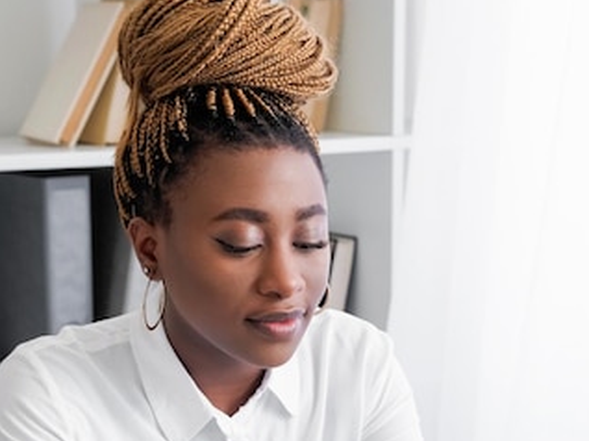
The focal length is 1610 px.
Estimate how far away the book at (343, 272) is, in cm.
280.3
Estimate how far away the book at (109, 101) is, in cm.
250.8
